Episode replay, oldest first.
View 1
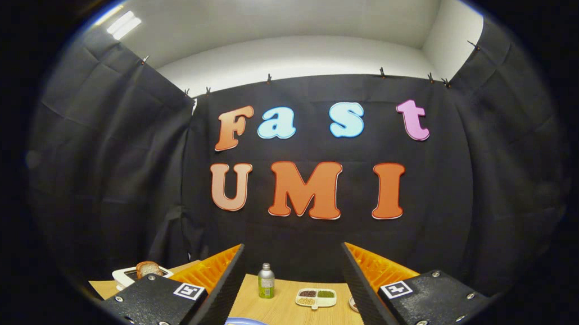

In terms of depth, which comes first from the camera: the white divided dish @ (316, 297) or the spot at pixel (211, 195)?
Measured from the camera, the closer of the white divided dish @ (316, 297) and the spot at pixel (211, 195) is the white divided dish @ (316, 297).
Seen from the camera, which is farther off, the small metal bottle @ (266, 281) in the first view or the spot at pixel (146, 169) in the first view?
Comparing the spot at pixel (146, 169) in the first view and the small metal bottle @ (266, 281) in the first view, the more distant object is the spot at pixel (146, 169) in the first view.
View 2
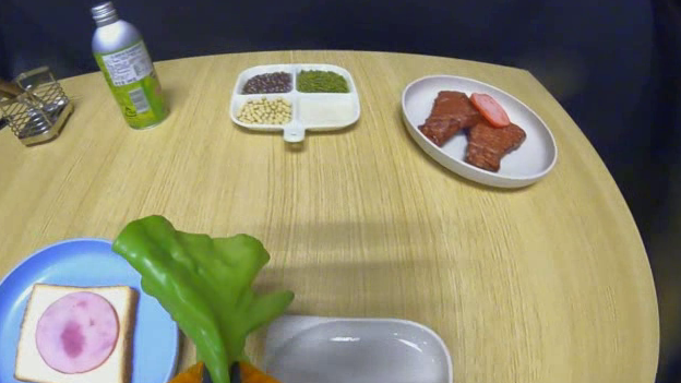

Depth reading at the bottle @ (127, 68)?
The distance from the camera to the bottle @ (127, 68) comes out to 33.4 centimeters.
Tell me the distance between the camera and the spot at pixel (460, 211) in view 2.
The camera sees the spot at pixel (460, 211) in view 2 at a depth of 33.6 centimeters.
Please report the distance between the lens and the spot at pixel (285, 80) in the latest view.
The spot at pixel (285, 80) in the latest view has a depth from the camera of 46.1 centimeters.
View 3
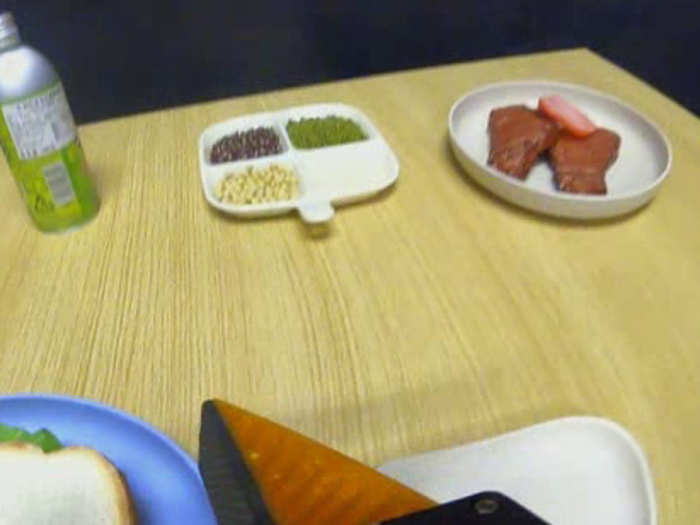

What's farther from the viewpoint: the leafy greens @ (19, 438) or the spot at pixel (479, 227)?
Of the leafy greens @ (19, 438) and the spot at pixel (479, 227), the one with the larger depth is the spot at pixel (479, 227).
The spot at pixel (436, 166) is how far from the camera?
The spot at pixel (436, 166) appears at a camera distance of 46.0 centimeters.
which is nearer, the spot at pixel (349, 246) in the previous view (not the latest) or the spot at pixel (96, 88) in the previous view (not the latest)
Between the spot at pixel (349, 246) in the previous view (not the latest) and the spot at pixel (96, 88) in the previous view (not the latest), the one more in the foreground is the spot at pixel (349, 246) in the previous view (not the latest).
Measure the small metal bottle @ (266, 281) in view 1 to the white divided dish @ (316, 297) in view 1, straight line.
The distance separating the small metal bottle @ (266, 281) in view 1 and the white divided dish @ (316, 297) in view 1 is roughly 21.5 centimeters.
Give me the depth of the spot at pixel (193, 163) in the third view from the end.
The camera sees the spot at pixel (193, 163) in the third view from the end at a depth of 117.6 centimeters.
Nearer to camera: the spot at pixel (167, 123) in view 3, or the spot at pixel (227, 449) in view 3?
Between the spot at pixel (167, 123) in view 3 and the spot at pixel (227, 449) in view 3, the lens is nearest to the spot at pixel (227, 449) in view 3.
